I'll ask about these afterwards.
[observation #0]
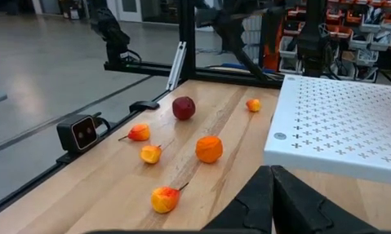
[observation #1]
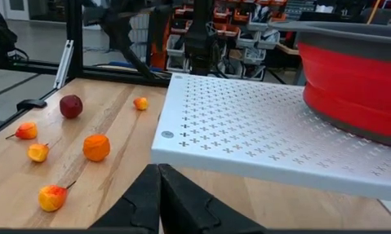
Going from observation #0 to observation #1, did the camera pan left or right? Right
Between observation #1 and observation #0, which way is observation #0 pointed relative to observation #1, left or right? Left
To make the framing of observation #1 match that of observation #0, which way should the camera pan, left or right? Left
